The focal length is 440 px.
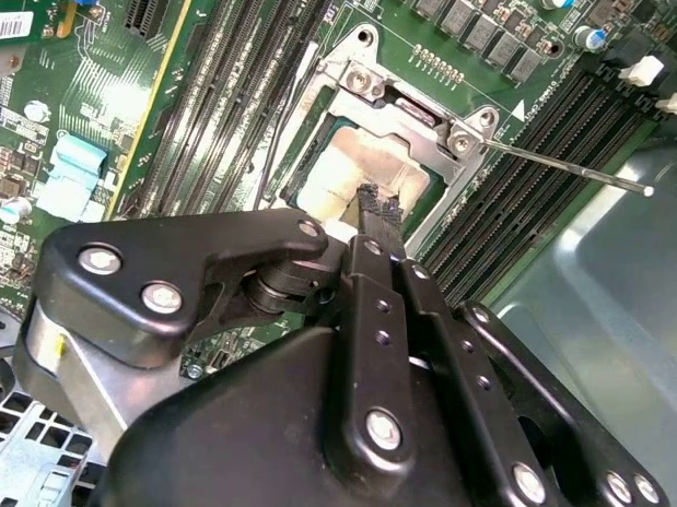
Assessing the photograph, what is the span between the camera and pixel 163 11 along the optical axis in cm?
14.2

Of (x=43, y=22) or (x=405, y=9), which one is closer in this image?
(x=43, y=22)

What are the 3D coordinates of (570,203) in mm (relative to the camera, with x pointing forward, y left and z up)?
(187, -100, 22)

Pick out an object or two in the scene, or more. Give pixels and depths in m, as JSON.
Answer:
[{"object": "silver cover", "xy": [416, 109], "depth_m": 0.160}]

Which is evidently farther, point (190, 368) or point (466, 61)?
point (190, 368)

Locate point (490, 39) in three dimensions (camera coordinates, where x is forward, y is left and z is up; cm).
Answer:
(15.0, -5.3, 7.5)

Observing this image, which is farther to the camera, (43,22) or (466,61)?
(466,61)

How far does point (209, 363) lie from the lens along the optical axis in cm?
21.5

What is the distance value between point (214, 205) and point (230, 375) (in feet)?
0.402

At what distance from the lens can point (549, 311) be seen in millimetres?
185

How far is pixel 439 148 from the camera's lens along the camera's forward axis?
169 millimetres

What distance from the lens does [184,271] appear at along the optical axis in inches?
3.04

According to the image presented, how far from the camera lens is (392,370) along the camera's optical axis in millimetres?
75

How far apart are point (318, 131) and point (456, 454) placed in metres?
0.123

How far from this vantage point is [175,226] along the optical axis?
86mm

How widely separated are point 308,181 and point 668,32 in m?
0.141

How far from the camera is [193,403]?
60mm
